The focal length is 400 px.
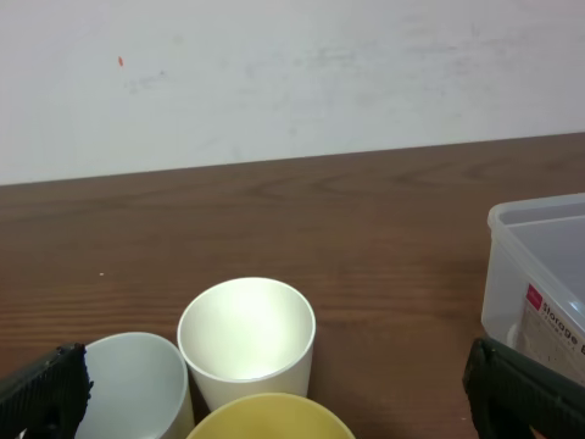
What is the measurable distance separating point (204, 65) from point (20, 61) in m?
0.252

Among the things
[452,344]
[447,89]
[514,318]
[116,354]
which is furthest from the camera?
[447,89]

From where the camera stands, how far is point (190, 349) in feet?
0.716

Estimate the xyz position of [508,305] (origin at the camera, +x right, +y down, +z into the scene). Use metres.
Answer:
(0.141, 0.056, 0.267)

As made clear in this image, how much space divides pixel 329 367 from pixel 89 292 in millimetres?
244

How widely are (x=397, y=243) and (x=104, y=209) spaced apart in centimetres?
37.5

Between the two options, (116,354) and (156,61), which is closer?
(116,354)

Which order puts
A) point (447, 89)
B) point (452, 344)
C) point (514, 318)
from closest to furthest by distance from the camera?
point (514, 318)
point (452, 344)
point (447, 89)

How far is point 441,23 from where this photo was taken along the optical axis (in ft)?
1.708

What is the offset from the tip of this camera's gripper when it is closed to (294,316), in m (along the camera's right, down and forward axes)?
(0.007, 0.024, 0.144)

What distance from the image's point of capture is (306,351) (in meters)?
0.203

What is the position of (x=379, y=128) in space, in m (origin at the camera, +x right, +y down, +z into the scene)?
(0.126, -0.133, 0.588)

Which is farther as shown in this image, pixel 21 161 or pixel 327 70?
pixel 21 161

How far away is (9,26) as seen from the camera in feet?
1.615

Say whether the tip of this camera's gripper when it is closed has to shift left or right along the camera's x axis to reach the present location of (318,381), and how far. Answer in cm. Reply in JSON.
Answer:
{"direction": "right", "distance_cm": 2.5}

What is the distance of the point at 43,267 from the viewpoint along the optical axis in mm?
412

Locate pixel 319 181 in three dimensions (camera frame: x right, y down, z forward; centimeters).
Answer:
(3.6, -5.2, 53.9)

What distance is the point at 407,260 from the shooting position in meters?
0.388

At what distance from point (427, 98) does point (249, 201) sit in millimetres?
293

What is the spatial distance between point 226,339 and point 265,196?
0.930 ft

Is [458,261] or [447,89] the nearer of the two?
[458,261]

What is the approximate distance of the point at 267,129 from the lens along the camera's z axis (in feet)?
1.901

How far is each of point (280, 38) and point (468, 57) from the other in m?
0.254

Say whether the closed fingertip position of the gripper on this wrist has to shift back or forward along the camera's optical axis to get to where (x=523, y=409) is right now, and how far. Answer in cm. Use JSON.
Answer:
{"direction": "back", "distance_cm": 1.8}

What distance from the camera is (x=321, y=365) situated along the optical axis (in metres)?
0.292

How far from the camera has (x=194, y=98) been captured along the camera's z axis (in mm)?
550

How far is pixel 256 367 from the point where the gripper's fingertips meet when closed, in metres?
0.187
